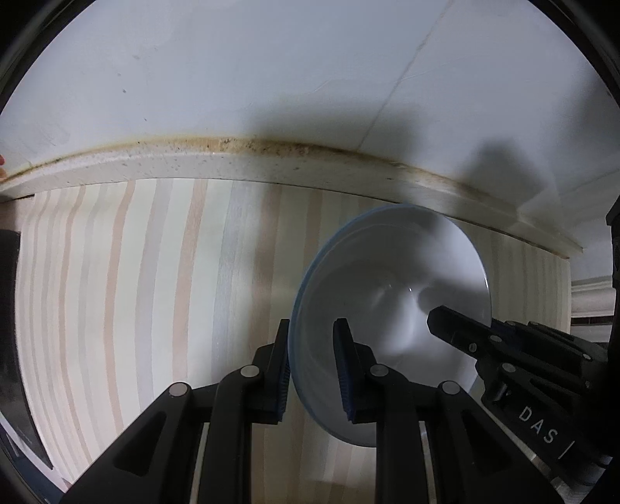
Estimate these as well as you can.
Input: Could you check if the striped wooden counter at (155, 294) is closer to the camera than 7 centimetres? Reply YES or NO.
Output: NO
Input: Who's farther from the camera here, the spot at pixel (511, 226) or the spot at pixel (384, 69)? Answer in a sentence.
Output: Out of the spot at pixel (511, 226) and the spot at pixel (384, 69), the one further from the camera is the spot at pixel (511, 226).
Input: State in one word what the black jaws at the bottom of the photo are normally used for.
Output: Gripping
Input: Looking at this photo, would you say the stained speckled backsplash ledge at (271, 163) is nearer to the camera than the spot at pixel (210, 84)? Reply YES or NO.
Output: NO
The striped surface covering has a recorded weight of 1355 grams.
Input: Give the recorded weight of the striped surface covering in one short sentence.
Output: The striped surface covering weighs 1355 grams.
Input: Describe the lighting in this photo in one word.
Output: Dim
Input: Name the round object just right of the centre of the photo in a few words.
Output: A pale grey-white bowl
